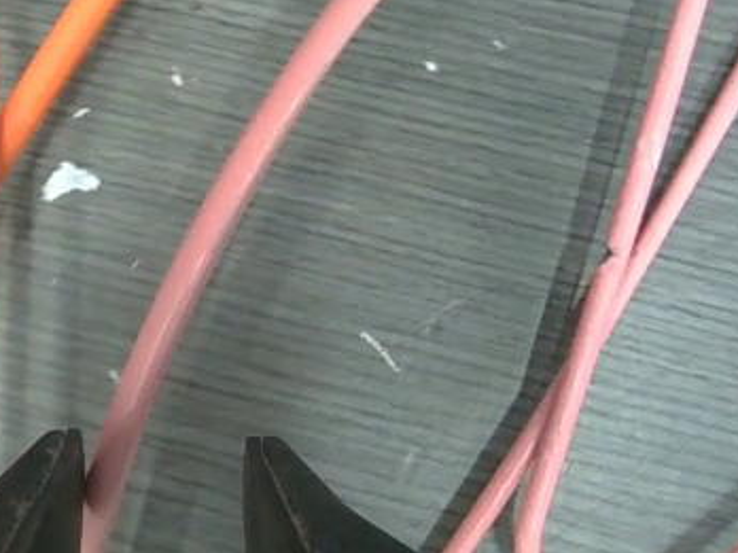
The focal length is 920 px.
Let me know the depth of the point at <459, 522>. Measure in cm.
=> around 17.1 centimetres
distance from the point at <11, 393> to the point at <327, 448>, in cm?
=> around 6.0 centimetres
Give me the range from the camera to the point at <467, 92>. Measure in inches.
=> around 6.6 inches
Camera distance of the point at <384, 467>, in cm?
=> around 16.9 centimetres
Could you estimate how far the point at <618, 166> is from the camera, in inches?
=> around 6.7 inches
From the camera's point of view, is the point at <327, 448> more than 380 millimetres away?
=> no
